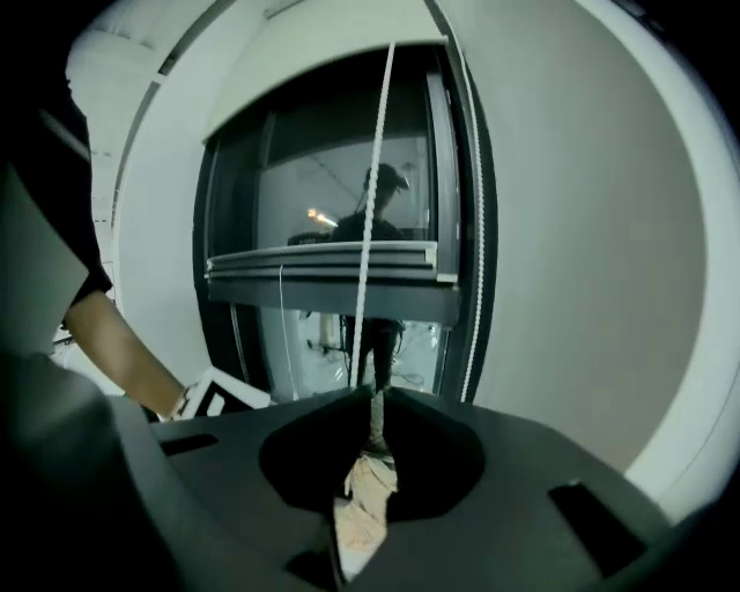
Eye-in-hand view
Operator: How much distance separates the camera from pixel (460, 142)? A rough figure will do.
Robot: About 0.24 metres
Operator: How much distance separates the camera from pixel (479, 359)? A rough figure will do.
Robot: About 0.24 metres
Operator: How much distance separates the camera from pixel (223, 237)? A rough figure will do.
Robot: About 0.45 metres
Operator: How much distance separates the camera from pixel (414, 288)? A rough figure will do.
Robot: About 0.31 metres
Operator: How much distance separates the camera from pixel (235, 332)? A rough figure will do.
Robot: About 0.58 metres
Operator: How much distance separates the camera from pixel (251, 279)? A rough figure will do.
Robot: About 0.41 metres
